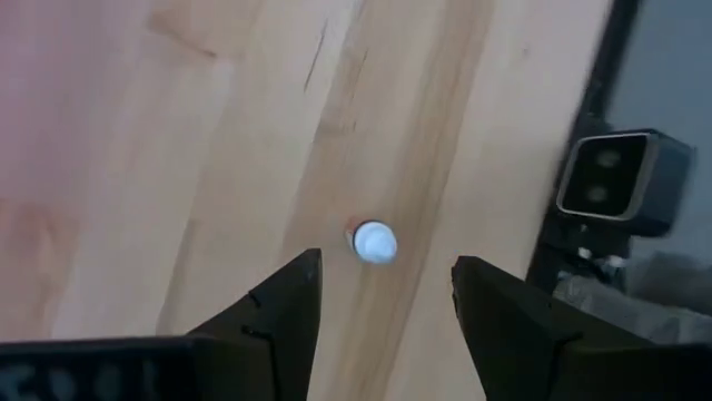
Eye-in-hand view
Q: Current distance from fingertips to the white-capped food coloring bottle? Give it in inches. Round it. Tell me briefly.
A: About 2 in from the white-capped food coloring bottle.
